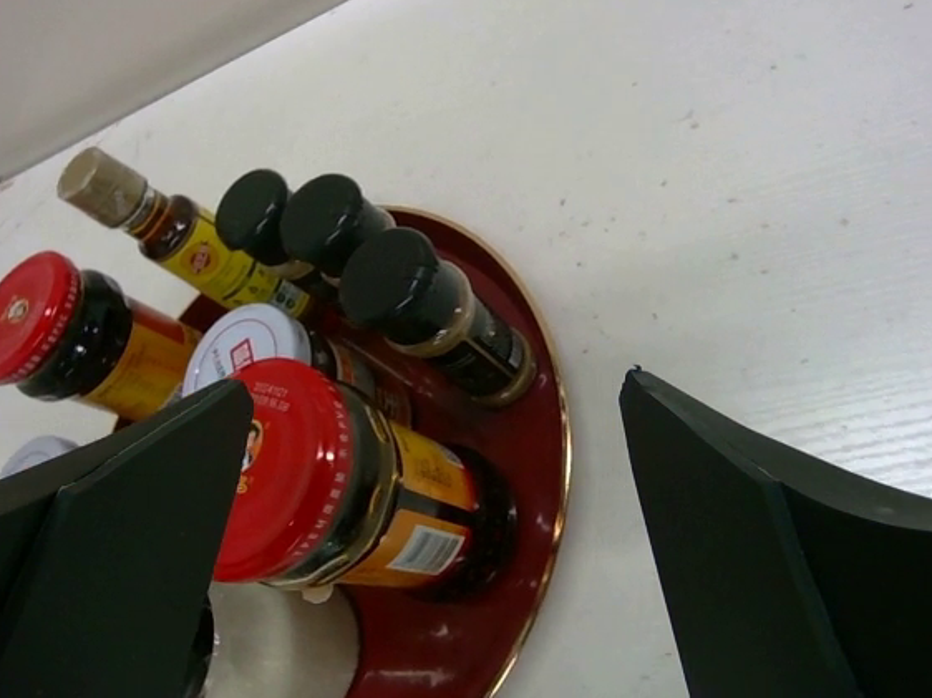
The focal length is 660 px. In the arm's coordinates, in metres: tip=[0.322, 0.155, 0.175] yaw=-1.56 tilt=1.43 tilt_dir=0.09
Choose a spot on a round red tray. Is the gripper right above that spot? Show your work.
Round red tray: at (539, 433)
Spot straight below the gripper: (630, 522)
Gap right in the image ≈ -0.034 m
Gap up in the image ≈ 0.041 m
Image right, in the arm's axes = (cos(yaw), sin(yaw)) = (cos(-1.56), sin(-1.56)) = (0.011, -1.000)
Image up, in the arm's axes = (-sin(yaw), cos(yaw)) = (1.000, 0.011)
Move = gap right × image right + gap up × image up = -0.034 × (0.011, -1.000) + 0.041 × (1.000, 0.011) = (0.041, 0.034) m
New position = tip + move = (0.322, 0.155) + (0.041, 0.034) = (0.363, 0.189) m
Length of the move = √(0.041² + 0.034²) = 0.053 m
Lined up (within 0.02 m)? 0.053 ≥ 0.02, so no
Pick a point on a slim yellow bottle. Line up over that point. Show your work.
Slim yellow bottle: at (196, 251)
Spot straight below the gripper: (630, 522)
Gap right in the image ≈ -0.167 m
Gap up in the image ≈ 0.129 m
Image right, in the arm's axes = (cos(yaw), sin(yaw)) = (cos(-1.56), sin(-1.56)) = (0.011, -1.000)
Image up, in the arm's axes = (-sin(yaw), cos(yaw)) = (1.000, 0.011)
Move = gap right × image right + gap up × image up = -0.167 × (0.011, -1.000) + 0.129 × (1.000, 0.011) = (0.127, 0.168) m
New position = tip + move = (0.322, 0.155) + (0.127, 0.168) = (0.449, 0.323) m
Length of the move = √(0.127² + 0.168²) = 0.211 m
Already lined up (within 0.02 m)? 0.211 ≥ 0.02, so no
